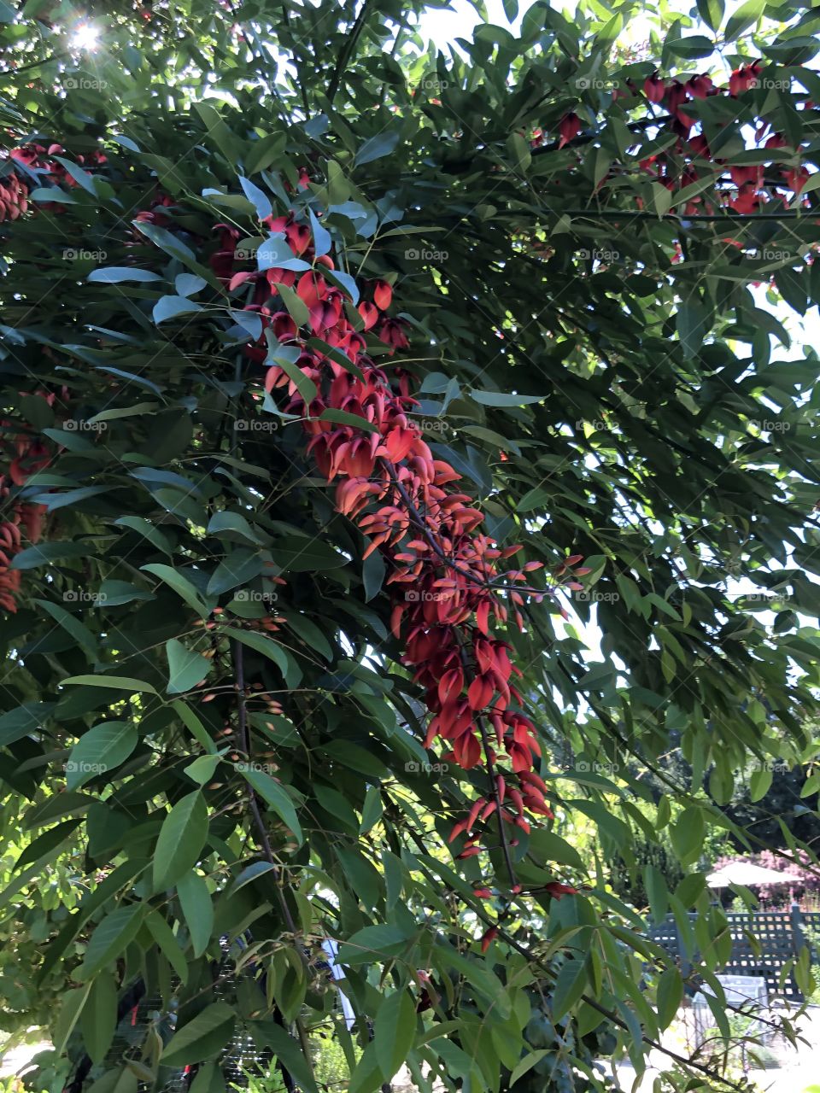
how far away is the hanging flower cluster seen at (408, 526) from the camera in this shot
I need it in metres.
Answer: 1.16 m
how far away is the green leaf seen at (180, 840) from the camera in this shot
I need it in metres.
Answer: 0.88 m
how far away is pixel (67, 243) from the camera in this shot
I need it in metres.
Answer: 1.48 m
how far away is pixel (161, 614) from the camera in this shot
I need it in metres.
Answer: 1.11 m
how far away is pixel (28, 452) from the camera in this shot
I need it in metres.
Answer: 1.37 m
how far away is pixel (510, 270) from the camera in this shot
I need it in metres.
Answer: 1.63 m
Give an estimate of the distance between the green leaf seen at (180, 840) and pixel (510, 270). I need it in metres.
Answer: 0.97 m
